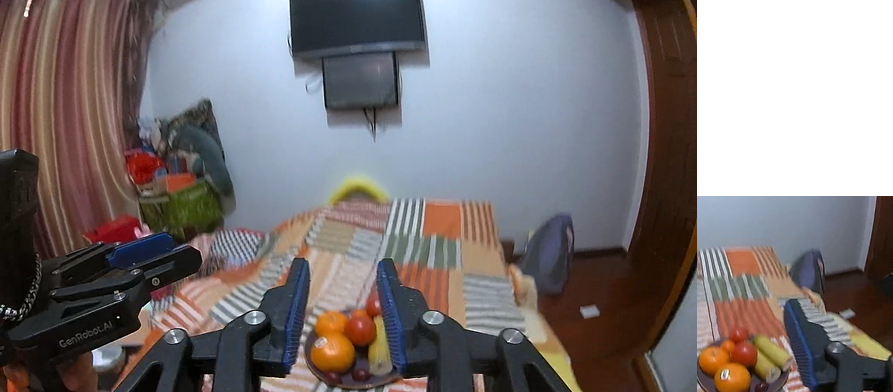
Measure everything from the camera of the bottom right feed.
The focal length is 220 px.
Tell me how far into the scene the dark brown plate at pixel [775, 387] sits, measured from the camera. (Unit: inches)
16 in
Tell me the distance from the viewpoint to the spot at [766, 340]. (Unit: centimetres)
48 cm
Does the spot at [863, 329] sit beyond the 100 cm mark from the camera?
Yes
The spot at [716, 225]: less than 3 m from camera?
Yes
